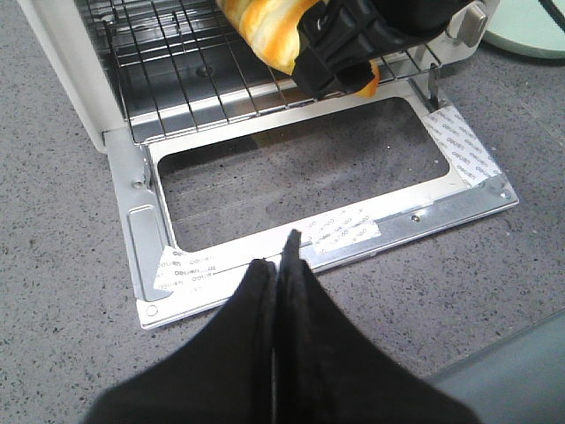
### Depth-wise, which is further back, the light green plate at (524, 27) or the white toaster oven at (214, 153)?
light green plate

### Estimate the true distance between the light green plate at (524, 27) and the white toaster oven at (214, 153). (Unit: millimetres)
377

